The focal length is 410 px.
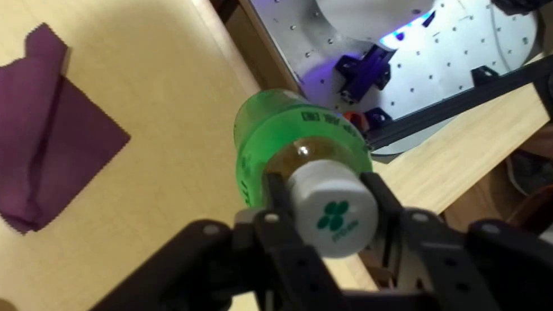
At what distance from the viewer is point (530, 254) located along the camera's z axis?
111 millimetres

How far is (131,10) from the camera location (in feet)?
1.478

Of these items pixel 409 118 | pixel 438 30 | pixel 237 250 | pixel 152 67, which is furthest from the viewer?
pixel 438 30

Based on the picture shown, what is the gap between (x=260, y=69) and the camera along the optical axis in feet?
1.873

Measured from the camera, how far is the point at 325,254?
0.497 ft

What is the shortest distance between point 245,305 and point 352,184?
367mm

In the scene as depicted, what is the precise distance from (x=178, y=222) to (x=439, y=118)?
14.48 inches

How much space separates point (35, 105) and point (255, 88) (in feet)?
0.779

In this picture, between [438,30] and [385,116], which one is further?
[438,30]

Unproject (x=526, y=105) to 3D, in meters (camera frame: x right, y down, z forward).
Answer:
(0.390, -0.079, 0.675)

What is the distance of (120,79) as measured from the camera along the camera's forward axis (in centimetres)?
43.9

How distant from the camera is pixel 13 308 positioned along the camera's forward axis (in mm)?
387

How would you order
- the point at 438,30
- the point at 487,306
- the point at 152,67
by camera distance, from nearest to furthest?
the point at 487,306 < the point at 152,67 < the point at 438,30

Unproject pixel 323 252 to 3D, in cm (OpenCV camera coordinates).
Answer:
(1.7, 3.5, 15.1)

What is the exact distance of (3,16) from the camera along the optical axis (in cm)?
40.4

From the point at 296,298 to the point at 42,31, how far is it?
1.441 feet

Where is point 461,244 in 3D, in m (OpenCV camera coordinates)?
(0.053, 0.025, 0.122)

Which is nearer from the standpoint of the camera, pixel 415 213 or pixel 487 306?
pixel 487 306

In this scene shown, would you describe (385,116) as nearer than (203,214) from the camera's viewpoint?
No

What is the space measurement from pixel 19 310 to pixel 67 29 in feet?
0.950

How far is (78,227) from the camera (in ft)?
1.356

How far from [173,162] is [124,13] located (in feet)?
0.565

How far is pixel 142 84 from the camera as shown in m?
0.447
